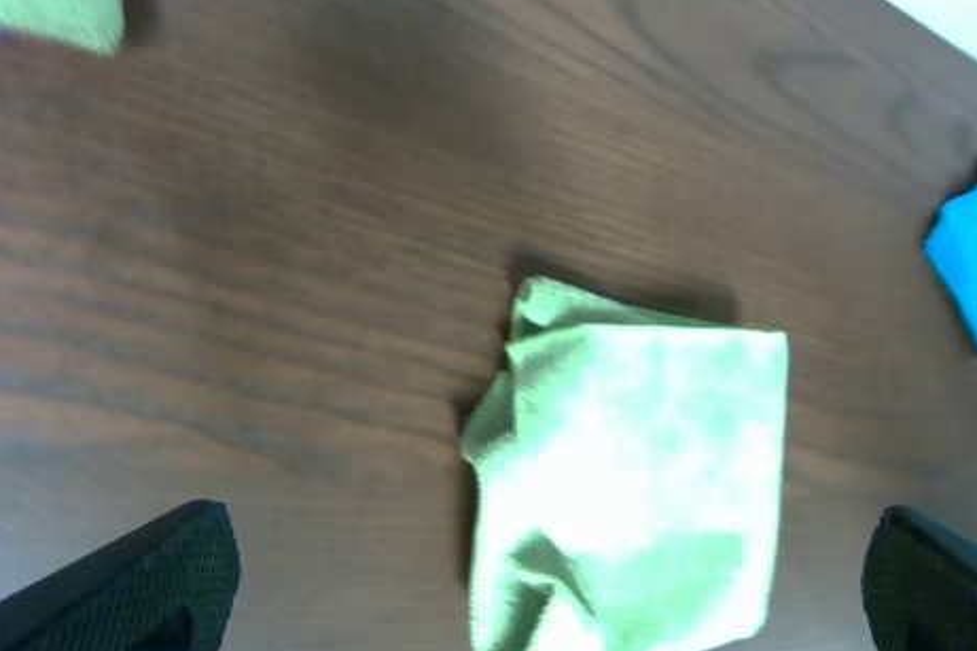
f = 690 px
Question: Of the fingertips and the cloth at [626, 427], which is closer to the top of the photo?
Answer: the cloth at [626, 427]

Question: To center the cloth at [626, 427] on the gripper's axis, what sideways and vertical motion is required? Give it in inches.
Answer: right: 1.3, down: 3.7

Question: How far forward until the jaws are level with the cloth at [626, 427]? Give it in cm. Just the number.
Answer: 15.1

